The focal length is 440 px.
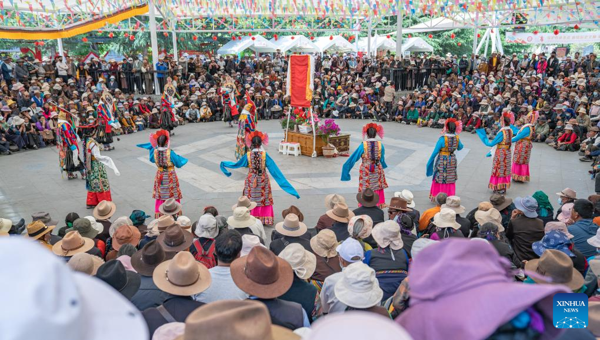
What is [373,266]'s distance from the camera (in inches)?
133

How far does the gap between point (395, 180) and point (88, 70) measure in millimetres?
13221

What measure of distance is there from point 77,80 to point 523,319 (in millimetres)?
17873

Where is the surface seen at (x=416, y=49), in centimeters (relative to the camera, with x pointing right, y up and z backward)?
(658, 681, -2464)

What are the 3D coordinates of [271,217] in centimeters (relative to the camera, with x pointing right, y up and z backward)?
(-45, -74, -686)

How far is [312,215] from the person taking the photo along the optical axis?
7156mm

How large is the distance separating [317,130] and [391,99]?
22.0 feet

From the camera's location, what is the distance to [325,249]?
11.6 feet

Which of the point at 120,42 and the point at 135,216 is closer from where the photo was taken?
the point at 135,216

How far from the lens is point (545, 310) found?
129cm

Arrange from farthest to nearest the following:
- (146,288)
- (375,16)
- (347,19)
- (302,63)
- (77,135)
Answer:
(347,19) → (375,16) → (302,63) → (77,135) → (146,288)

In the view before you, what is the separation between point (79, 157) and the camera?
30.5ft

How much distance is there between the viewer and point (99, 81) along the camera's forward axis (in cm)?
1557

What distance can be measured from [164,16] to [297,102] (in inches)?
418

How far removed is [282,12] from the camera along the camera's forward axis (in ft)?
64.1

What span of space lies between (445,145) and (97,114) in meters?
8.41

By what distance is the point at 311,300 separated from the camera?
2.95 m

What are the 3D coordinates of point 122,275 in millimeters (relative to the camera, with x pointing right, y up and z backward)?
(-1120, -667, -2762)

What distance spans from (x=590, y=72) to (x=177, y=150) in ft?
46.7

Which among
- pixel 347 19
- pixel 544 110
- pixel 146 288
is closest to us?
pixel 146 288

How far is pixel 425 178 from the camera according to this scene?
358 inches

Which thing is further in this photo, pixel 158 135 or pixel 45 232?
pixel 158 135

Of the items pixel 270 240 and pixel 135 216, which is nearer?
pixel 135 216
